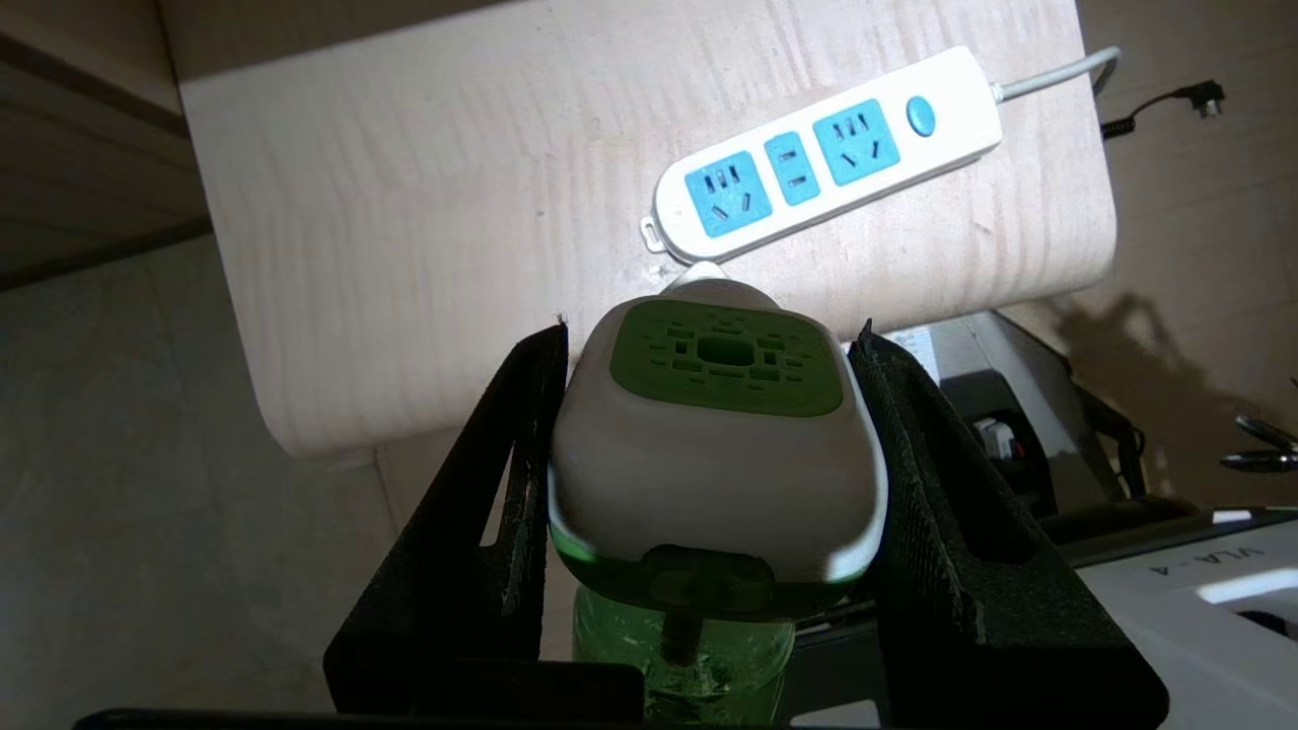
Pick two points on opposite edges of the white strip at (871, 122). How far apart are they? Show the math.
Real size ~ 5.2 cm
Opposite edges: (857, 87), (898, 188)
Size in pixels = sqrt((898 - 857)**2 + (188 - 87)**2) = 109 px
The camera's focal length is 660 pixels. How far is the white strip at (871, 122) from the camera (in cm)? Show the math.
Distance from the camera = focal length * real size / size in pixels = 660 * 5.2 / 109 = 31.5 cm
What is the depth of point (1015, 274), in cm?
34.7
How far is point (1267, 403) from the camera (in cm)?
110.1
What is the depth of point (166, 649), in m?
1.260
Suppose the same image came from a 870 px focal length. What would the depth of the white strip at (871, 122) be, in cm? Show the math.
Distance from the camera = focal length * real size / size in pixels = 870 * 5.2 / 109 = 41.5 cm
